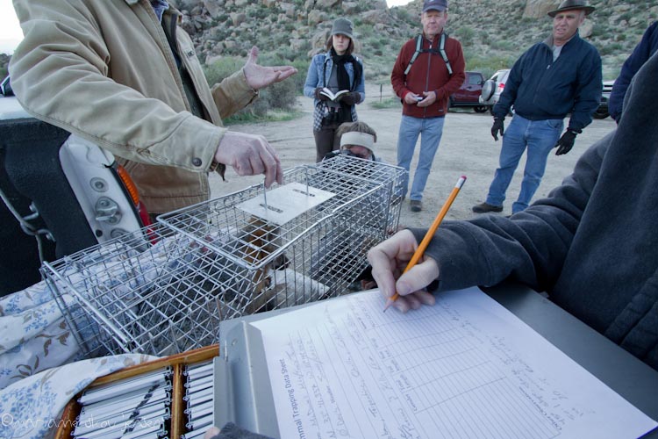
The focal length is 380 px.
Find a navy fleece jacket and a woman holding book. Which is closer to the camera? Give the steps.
Navy fleece jacket: pixel (554, 83), depth ≈ 210.8 cm
Woman holding book: pixel (335, 87), depth ≈ 257.6 cm
Compare the depths: 210.8 < 257.6
Closer: navy fleece jacket
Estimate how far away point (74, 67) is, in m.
0.789
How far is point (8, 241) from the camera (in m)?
1.038
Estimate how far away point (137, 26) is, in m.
0.979
